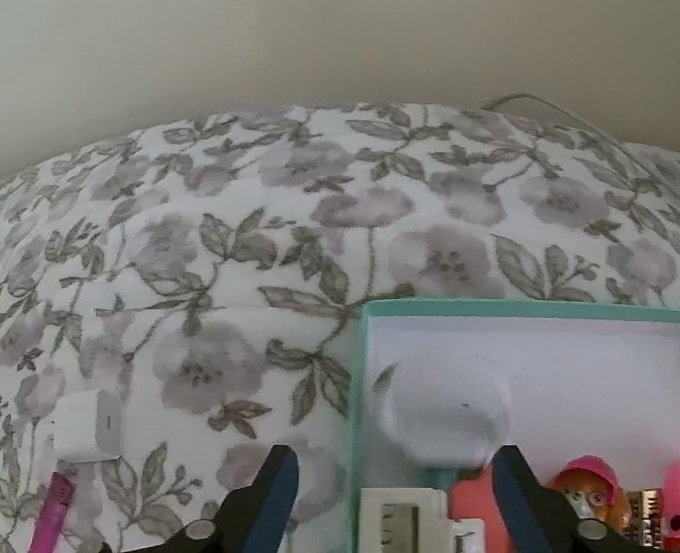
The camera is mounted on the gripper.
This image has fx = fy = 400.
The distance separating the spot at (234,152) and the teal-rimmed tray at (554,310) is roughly 29.7 centimetres.
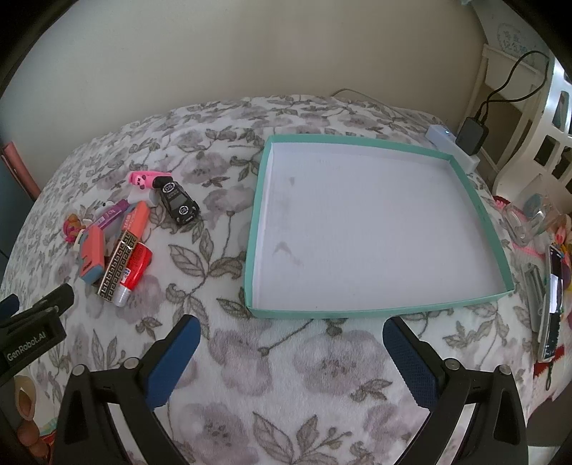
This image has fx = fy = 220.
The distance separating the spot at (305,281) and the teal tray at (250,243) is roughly 5.9 centimetres.
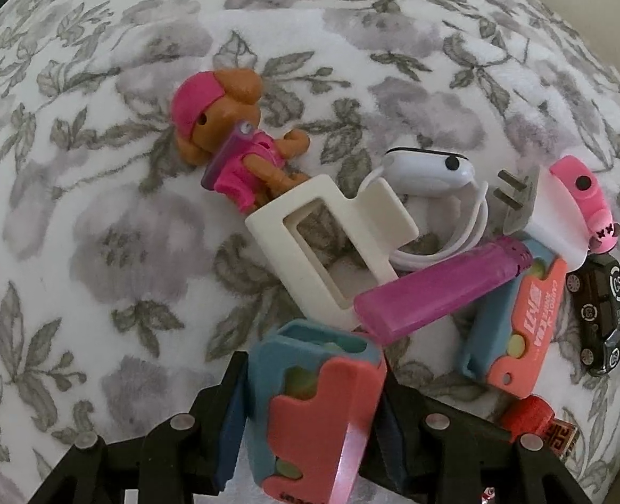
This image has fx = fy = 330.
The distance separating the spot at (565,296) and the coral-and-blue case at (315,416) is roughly 15.2 centimetres.
